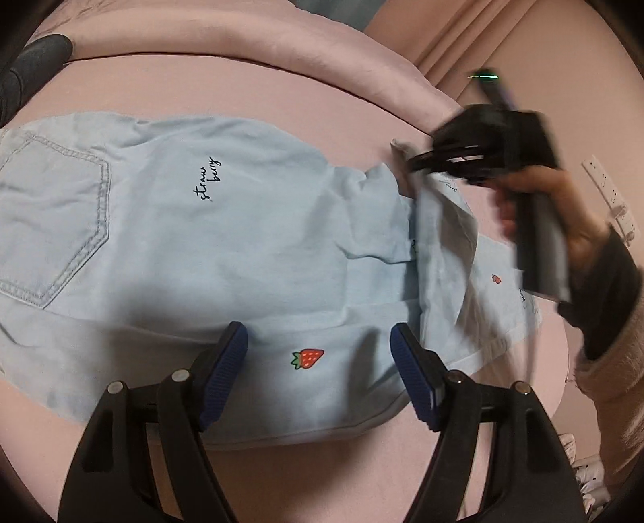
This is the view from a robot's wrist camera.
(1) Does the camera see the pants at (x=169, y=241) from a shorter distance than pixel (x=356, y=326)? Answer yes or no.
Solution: Yes
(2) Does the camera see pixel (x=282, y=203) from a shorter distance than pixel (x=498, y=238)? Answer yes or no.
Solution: Yes
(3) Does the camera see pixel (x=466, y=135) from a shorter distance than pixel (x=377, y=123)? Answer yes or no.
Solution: Yes
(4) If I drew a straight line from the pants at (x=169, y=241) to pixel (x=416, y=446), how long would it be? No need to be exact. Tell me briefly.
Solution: About 7 inches apart.
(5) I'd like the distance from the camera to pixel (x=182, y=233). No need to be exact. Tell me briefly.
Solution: Looks like 4 inches.
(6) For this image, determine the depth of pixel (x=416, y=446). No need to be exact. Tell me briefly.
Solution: It's 4 inches away.
